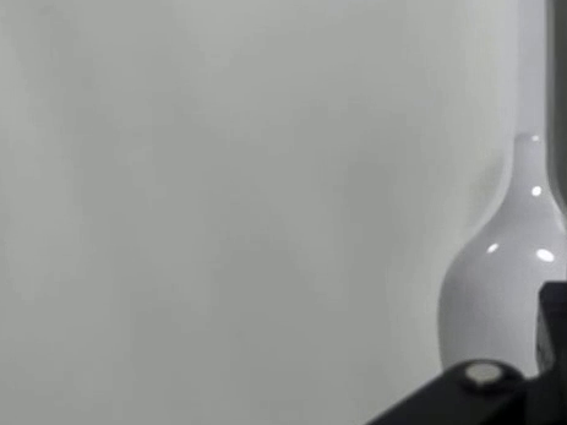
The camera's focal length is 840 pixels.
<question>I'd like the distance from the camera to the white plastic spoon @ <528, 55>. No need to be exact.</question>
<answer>Around 163 millimeters</answer>
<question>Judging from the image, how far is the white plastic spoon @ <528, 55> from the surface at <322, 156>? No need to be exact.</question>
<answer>Around 48 millimeters</answer>
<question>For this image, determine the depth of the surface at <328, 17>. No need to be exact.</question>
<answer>Around 172 millimeters</answer>
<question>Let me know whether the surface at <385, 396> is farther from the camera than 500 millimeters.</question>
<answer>Nope</answer>
